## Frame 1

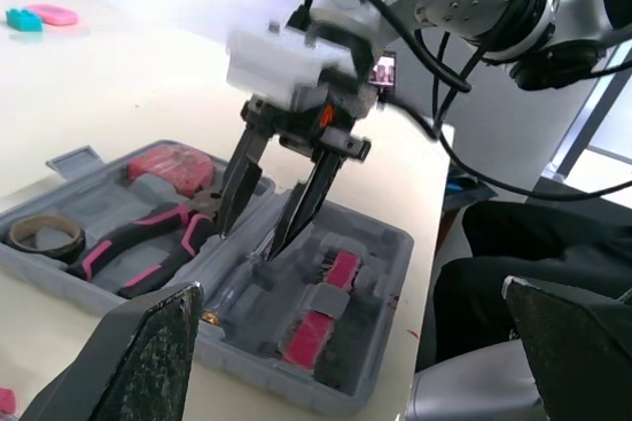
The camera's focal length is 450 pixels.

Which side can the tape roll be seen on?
left
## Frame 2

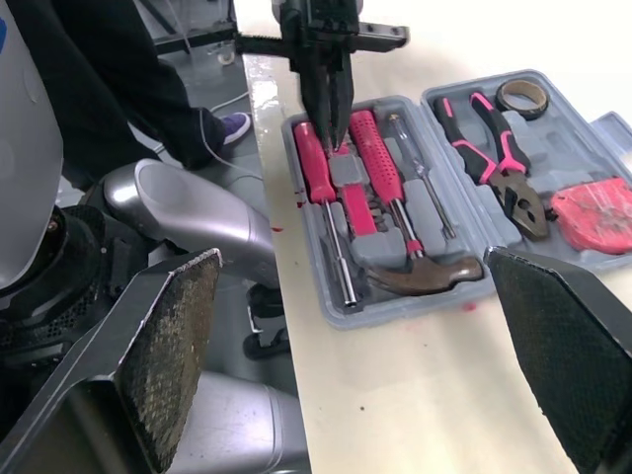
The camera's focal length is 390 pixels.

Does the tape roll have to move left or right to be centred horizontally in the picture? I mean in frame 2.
left
